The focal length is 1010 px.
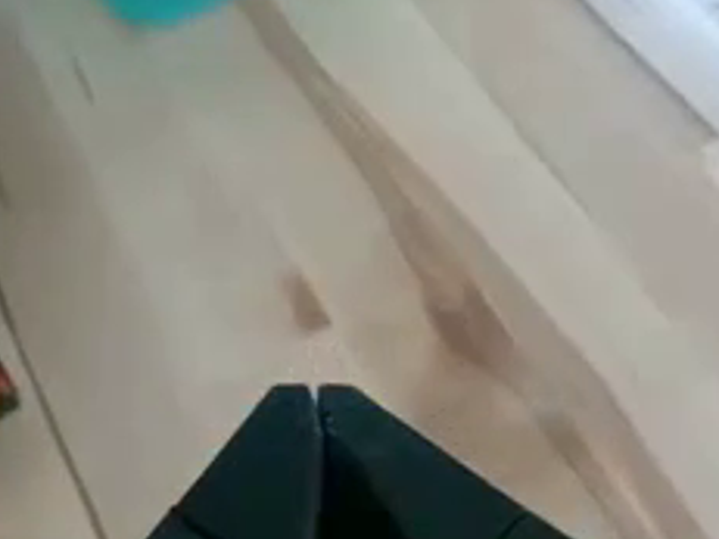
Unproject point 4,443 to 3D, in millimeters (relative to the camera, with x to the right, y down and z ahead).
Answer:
(-100, 49, 278)

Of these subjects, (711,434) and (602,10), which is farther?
(602,10)

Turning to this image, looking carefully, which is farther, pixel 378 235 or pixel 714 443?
pixel 378 235

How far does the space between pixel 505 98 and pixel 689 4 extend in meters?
0.08

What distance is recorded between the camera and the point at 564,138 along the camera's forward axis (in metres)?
0.34

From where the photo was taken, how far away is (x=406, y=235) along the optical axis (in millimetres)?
321

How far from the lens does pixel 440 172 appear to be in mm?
334

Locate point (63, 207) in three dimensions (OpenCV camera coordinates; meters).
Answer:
(-0.095, -0.020, 0.320)

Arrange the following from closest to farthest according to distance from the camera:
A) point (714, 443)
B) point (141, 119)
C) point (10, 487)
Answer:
point (10, 487)
point (714, 443)
point (141, 119)

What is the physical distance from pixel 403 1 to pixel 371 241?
0.337ft

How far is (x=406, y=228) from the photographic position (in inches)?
12.70

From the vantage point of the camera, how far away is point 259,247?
1.038 ft

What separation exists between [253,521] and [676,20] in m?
0.34

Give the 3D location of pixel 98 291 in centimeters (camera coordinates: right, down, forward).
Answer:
(-8.0, 0.7, 30.5)

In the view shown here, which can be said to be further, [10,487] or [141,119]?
[141,119]

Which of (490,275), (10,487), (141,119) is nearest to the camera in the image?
(10,487)

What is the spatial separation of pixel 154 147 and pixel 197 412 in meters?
0.10

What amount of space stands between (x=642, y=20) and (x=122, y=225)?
196mm

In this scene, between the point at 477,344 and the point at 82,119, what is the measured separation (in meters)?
0.15

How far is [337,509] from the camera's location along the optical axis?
9.1 cm

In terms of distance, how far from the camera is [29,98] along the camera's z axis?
34.2 centimetres

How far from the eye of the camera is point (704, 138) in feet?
1.14

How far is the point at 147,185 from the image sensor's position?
326 millimetres
